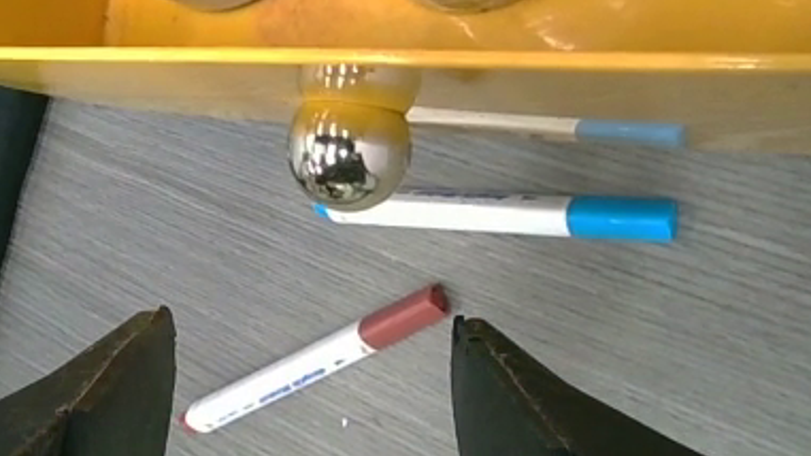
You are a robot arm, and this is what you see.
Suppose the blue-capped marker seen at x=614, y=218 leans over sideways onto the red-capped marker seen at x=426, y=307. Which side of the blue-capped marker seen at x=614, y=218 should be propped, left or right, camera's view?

left

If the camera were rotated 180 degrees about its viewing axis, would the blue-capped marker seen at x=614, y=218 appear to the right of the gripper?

no

